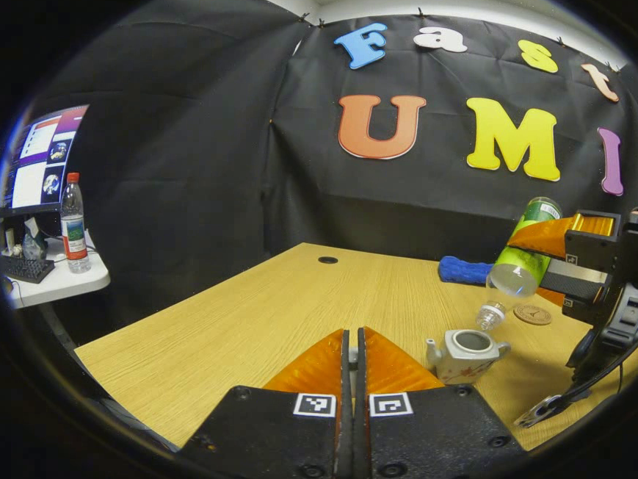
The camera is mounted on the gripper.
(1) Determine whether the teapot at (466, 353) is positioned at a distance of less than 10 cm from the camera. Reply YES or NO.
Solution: NO
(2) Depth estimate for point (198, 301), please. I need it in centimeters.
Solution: around 33.9 cm
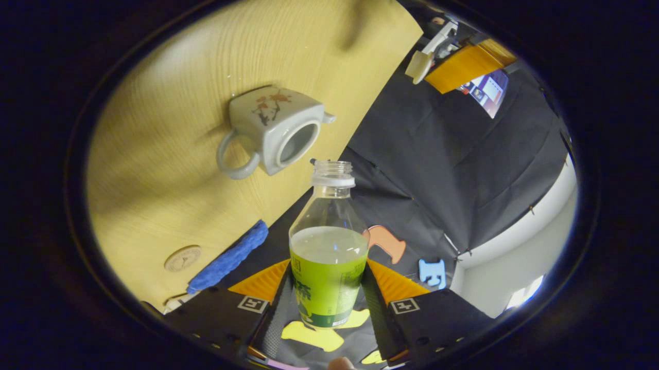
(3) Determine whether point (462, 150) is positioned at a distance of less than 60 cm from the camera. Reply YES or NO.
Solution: NO
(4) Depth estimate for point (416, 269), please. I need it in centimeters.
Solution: around 78.8 cm
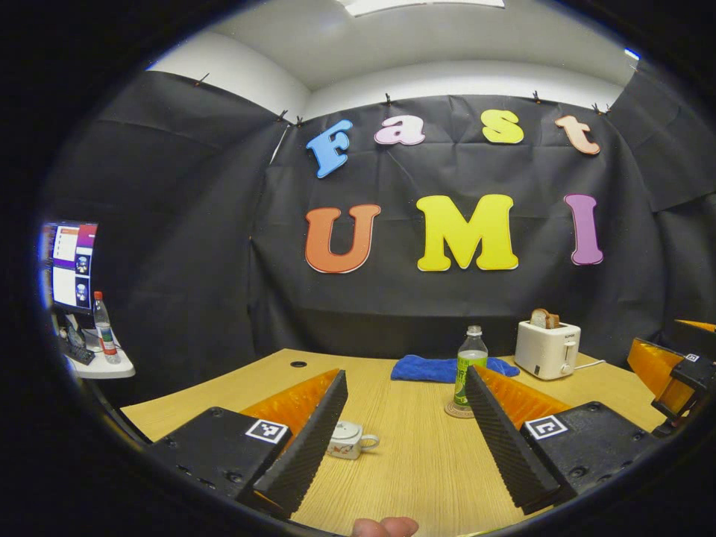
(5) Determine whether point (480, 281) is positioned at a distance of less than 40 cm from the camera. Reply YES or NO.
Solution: NO
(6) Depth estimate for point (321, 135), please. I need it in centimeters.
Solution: around 104.7 cm
